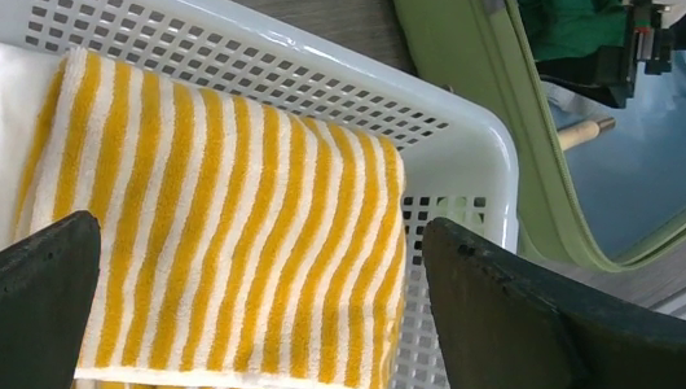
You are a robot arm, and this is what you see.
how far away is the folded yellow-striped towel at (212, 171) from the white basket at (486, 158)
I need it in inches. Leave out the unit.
7.3
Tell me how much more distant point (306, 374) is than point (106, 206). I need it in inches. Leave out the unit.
1.9
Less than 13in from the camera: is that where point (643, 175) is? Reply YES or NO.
NO
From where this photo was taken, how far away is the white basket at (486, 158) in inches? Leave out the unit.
14.5
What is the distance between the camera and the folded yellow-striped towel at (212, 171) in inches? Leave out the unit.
10.5
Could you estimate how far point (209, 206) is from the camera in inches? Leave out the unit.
10.7
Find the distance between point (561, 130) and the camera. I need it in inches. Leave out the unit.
21.7
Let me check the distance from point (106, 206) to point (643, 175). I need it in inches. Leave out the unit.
19.1
